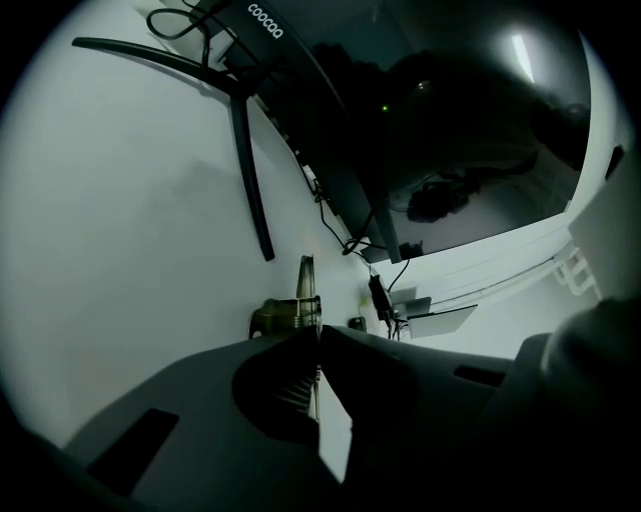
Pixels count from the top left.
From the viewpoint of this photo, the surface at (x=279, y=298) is 0.146 m away.
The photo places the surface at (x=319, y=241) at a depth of 0.264 m.
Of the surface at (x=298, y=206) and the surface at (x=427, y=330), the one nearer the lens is the surface at (x=298, y=206).
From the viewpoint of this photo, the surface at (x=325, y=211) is 0.340 m away.
